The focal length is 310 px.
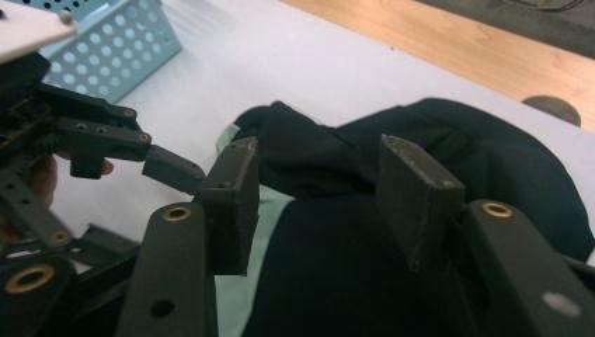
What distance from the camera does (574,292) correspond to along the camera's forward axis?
0.161 feet

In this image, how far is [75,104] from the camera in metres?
0.181

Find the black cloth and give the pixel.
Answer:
[337,280]

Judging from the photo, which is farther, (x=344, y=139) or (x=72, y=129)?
(x=344, y=139)

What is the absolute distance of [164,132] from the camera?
31.9cm

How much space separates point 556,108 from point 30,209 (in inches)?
15.42

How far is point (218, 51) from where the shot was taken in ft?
1.199

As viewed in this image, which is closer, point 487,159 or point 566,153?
point 487,159

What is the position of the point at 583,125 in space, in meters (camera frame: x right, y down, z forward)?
(0.250, -0.037, 0.265)

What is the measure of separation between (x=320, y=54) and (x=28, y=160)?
26.9cm

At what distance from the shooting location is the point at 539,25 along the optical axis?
118.8 centimetres

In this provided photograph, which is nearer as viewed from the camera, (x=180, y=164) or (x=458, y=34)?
(x=180, y=164)

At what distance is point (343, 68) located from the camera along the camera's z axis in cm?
31.7

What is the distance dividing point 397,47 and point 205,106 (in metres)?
0.225

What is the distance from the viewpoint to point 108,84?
1.095 feet

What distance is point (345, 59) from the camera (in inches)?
12.67

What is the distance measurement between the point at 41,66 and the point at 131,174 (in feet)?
0.503

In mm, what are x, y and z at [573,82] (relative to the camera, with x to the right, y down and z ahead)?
(261, -81, 286)
